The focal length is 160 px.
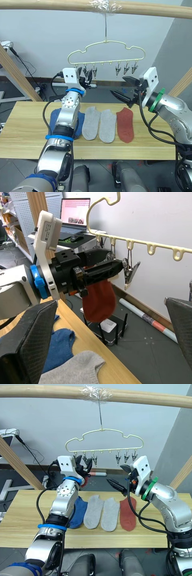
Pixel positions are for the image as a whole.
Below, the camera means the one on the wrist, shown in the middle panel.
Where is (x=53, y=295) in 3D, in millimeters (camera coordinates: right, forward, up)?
(-59, 217, -11)

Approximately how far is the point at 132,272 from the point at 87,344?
0.223m

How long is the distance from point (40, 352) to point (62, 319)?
0.384 meters

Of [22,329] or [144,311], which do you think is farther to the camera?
[144,311]

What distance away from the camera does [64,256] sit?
22.4 centimetres

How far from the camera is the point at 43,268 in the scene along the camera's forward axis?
0.207 m

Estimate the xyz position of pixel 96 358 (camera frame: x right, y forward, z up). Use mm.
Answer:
(2, 344, -154)

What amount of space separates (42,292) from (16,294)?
0.106 feet

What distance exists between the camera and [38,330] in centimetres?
7.4

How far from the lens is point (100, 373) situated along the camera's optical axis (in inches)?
12.65

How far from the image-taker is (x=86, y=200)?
1248 millimetres

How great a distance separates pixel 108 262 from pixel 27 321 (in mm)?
179

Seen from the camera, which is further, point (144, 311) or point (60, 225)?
point (144, 311)

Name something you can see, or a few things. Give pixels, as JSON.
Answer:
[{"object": "rust red sock", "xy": [99, 299]}]

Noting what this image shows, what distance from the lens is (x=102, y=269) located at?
0.232m

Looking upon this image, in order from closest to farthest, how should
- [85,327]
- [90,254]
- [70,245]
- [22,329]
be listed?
1. [22,329]
2. [90,254]
3. [85,327]
4. [70,245]

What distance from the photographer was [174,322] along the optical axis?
0.097 m

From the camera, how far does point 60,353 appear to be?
0.359 meters
